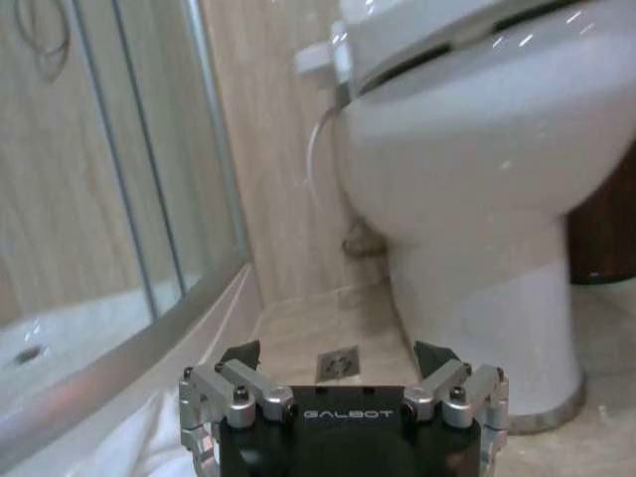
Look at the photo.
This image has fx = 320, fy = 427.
From where the picture was taken, the spot at pixel (241, 159) is about 1071 millimeters away.
Judging by eye, the spot at pixel (318, 220) is 1083 millimeters from the camera.
From the lens, the spot at pixel (422, 272) is about 536 millimeters away.
The photo places the spot at pixel (372, 73) at a depth of 463 millimeters.
